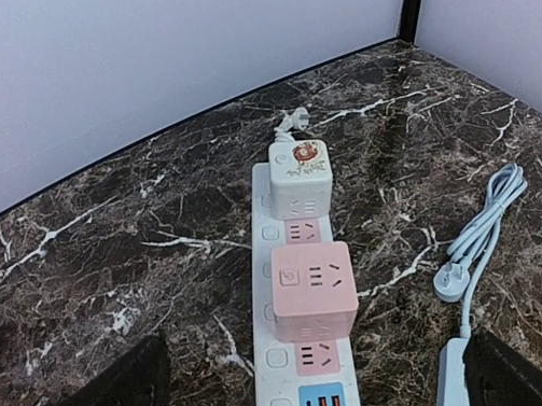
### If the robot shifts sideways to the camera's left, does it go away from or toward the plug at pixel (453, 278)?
away from

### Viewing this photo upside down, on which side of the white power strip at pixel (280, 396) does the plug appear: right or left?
left

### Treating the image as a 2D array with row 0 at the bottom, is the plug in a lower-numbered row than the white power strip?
no

